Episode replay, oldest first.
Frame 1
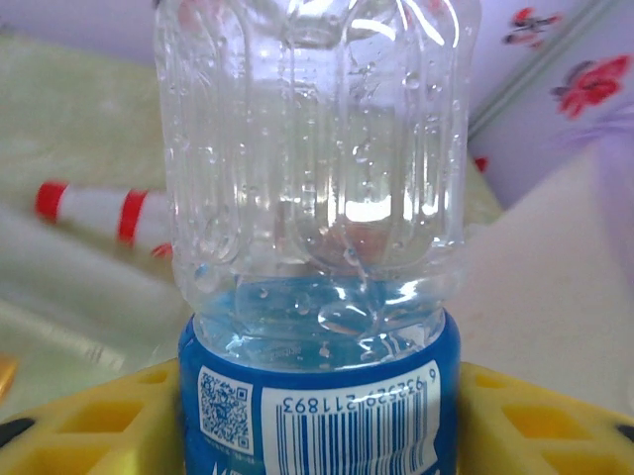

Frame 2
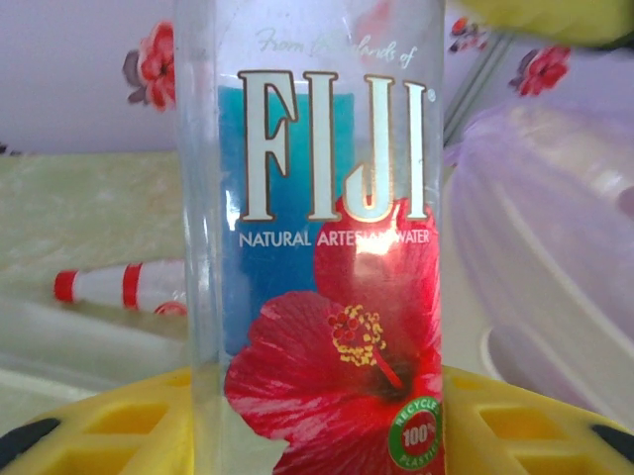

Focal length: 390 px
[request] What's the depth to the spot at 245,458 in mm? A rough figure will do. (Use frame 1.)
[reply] It's about 62 mm away.
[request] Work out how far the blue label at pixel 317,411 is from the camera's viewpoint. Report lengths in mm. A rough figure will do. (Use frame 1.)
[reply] 60 mm or so.
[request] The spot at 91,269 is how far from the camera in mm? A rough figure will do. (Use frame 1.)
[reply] I'd say 272 mm.
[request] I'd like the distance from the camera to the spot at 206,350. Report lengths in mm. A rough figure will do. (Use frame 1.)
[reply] Its depth is about 67 mm.
